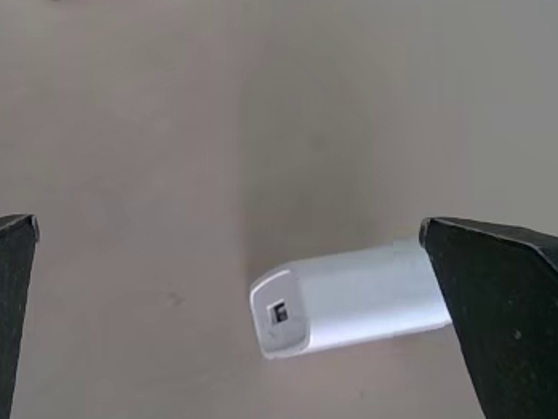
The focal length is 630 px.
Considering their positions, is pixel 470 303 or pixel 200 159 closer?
pixel 470 303

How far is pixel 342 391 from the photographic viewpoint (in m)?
0.201

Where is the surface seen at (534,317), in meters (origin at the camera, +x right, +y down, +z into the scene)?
(0.030, 0.013, 0.081)

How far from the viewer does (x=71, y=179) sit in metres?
0.191

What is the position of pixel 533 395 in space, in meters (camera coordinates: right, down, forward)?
(0.030, 0.022, 0.082)

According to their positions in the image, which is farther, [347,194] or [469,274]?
[347,194]

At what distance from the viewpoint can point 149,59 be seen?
8.47 inches

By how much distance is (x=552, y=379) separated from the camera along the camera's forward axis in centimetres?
7.8

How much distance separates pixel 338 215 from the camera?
0.745ft

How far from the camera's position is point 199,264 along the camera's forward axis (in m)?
0.200

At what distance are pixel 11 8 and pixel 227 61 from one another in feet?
0.256

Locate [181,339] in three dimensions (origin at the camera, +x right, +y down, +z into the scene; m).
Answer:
(-0.029, 0.039, 0.189)

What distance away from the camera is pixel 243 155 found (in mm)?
220

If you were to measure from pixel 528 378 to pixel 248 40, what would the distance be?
18.0 centimetres

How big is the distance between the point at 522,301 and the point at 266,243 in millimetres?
134

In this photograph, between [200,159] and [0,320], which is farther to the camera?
[200,159]

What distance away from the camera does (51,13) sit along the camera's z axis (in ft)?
0.663

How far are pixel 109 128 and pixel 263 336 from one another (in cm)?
8.2

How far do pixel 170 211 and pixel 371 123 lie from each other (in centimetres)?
9.0

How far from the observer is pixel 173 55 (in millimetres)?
220

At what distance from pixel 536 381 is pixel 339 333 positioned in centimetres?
9.8
